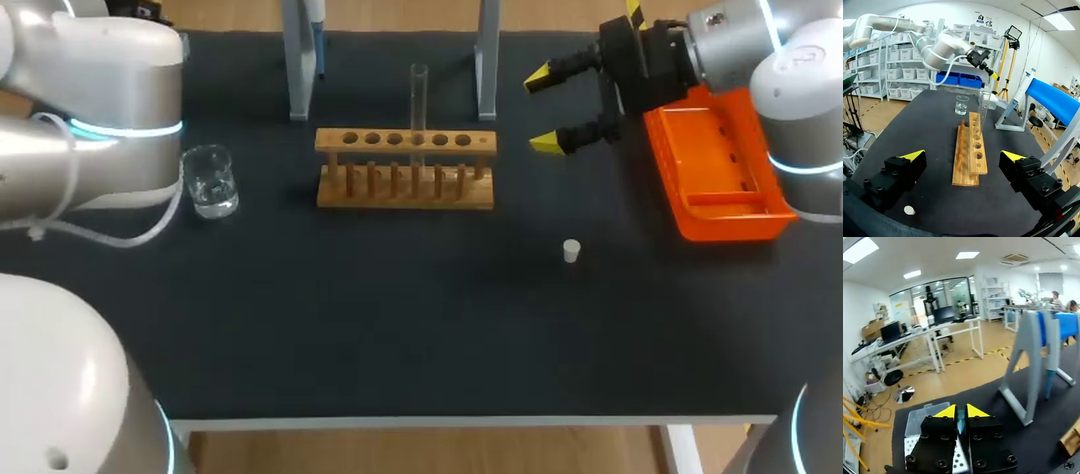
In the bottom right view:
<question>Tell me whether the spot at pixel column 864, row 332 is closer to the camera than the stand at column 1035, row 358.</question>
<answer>no</answer>
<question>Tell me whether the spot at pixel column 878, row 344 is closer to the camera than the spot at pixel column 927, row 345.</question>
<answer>yes</answer>
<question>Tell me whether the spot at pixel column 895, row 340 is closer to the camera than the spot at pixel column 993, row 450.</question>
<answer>no</answer>
